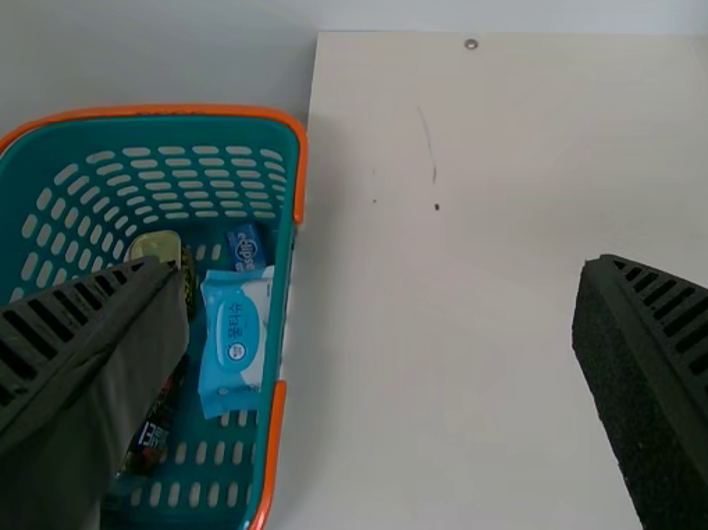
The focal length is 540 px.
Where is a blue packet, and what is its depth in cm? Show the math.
Position in the image: (237, 295)
Endpoints: (235, 410), (237, 272)
Apparent span = sqrt((237 - 235)^2 + (410 - 272)^2) = 138 px
True span: about 13.9 cm
Distance = focal length * true span / apparent span = 540 * 13.9 / 138 = 54.4 cm
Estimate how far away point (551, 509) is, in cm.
39.0
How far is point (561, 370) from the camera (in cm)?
43.5
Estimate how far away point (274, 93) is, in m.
0.681
